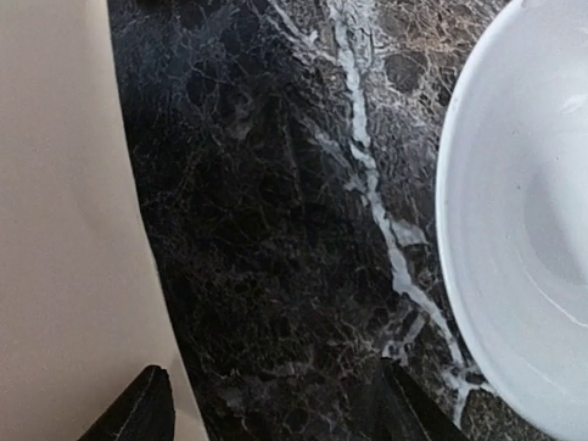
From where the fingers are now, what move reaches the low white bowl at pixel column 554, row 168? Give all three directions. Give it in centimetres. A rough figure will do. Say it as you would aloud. Nine centimetres to the right, four centimetres up, four centimetres forward.
